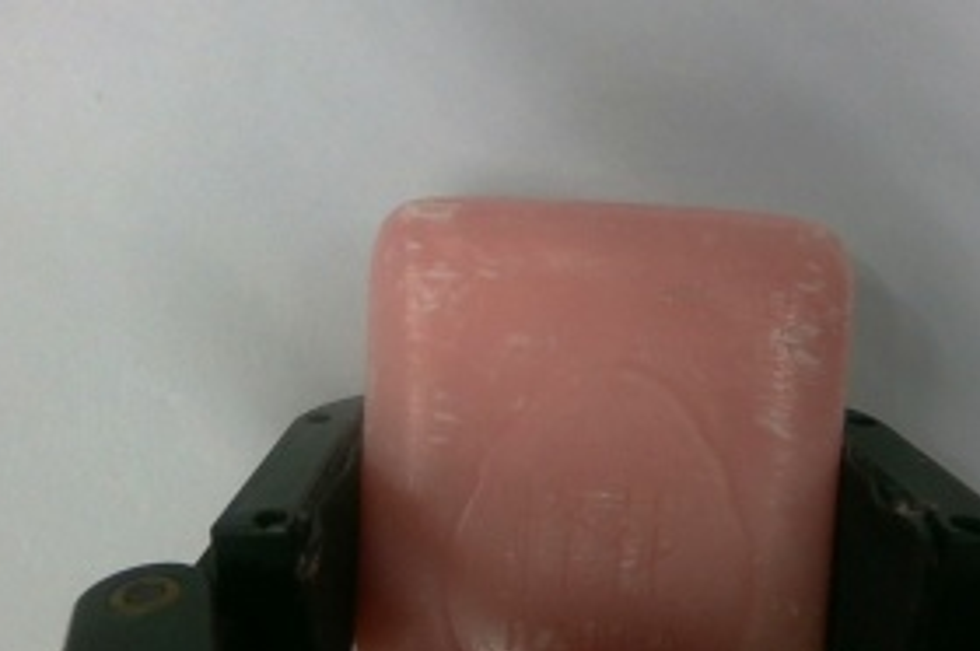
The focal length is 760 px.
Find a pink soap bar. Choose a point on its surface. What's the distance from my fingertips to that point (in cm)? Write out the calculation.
Where the fingertips would meet: at (563, 463), depth ≈ 11.2 cm
Pink soap bar: at (603, 397), depth ≈ 7.0 cm
Forward = object depth − fingertip depth = 7.0 − 11.2 = -4.2 cm
Right of the fingertips ≈ 0.0 cm
Down from the fingertips ≈ -0.9 cm
Distance = √(forward² + right² + down²) = √((-4.2)² + 0.0² + (-0.9)²) = 4.3 cm
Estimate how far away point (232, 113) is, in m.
0.109
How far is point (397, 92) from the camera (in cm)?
10.8
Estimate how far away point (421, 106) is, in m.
0.108
